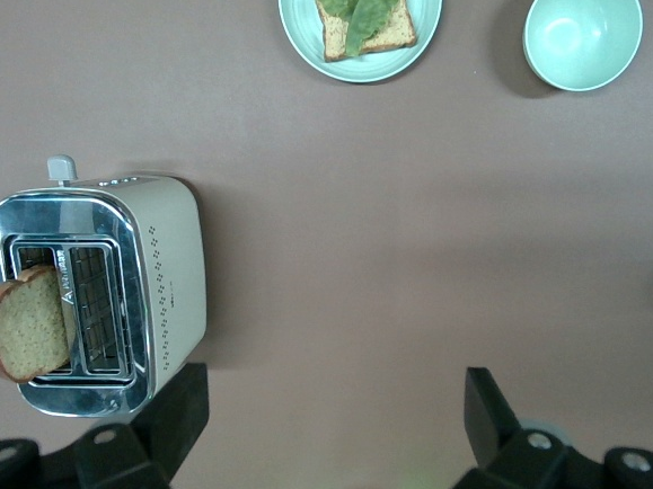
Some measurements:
> The toaster is how far from the camera?
A: 5 cm
B: 11 cm
C: 21 cm
D: 43 cm
D
> Which way should the end effector shift to line up with the toaster, left or right?
A: left
B: right
A
> In its own camera frame, must the tool tip rise or drop to point straight at the toaster?
A: up
B: down
A
